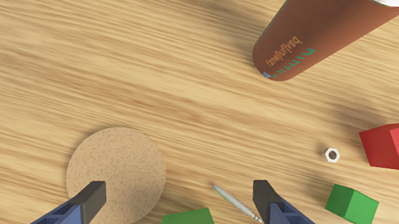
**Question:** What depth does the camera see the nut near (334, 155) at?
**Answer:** 22 cm

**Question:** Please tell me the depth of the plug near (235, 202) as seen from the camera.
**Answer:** 20 cm

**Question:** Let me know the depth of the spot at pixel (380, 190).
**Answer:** 22 cm

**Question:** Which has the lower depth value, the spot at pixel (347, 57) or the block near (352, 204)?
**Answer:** the block near (352, 204)

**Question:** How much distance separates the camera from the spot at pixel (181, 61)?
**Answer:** 23 cm

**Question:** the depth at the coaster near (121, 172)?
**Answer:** 20 cm

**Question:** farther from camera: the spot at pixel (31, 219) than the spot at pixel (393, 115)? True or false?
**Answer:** false

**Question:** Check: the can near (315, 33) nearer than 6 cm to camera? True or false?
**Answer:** false

